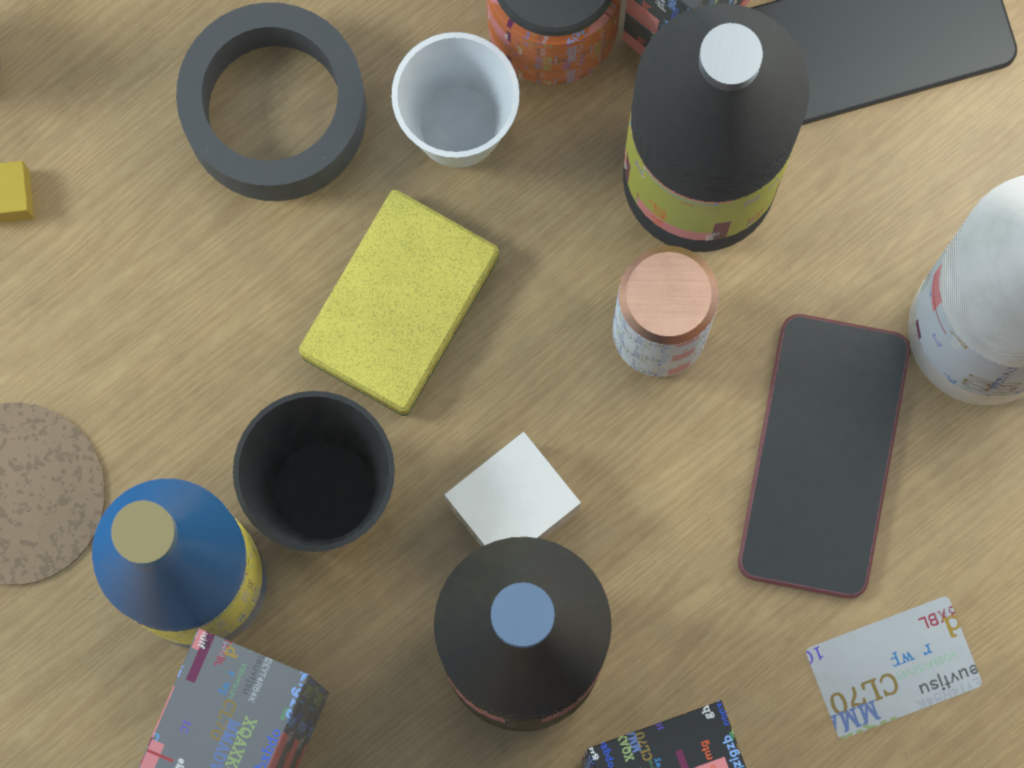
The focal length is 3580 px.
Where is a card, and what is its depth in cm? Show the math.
Position in the image: (893, 667)
Opposite edges: (822, 694), (965, 640)
Apparent size = √((965 − 822)² + (694 − 640)²) = 153 px
True size ≈ 8.6 cm
Distance from the camera = focal length × true size ÷ apparent size = 3580 × 8.6 ÷ 153 = 201.2 cm
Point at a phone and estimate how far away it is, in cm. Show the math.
Position in the image: (824, 456)
Opposite edges: (799, 588), (849, 323)
Apparent size = √((849 − 799)² + (588 − 323)²) = 270 px
True size ≈ 15.2 cm
Distance from the camera = focal length × true size ÷ apparent size = 3580 × 15.2 ÷ 270 = 201.5 cm
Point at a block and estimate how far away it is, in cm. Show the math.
Position in the image: (513, 496)
Opposite edges: (472, 534), (553, 469)
Apparent size = √((553 − 472)² + (534 − 469)²) = 104 px
True size ≈ 5.7 cm
Distance from the camera = focal length × true size ÷ apparent size = 3580 × 5.7 ÷ 104 = 196.2 cm
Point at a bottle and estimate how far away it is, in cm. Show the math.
Position in the image: (178, 562)
Opposite edges: (140, 624), (221, 502)
Apparent size = √((221 − 140)² + (624 − 502)²) = 146 px
True size ≈ 7.4 cm
Distance from the camera = focal length × true size ÷ apparent size = 3580 × 7.4 ÷ 146 = 181.5 cm
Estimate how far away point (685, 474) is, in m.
2.01
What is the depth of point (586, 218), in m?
2.03
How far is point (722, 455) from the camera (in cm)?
201.5
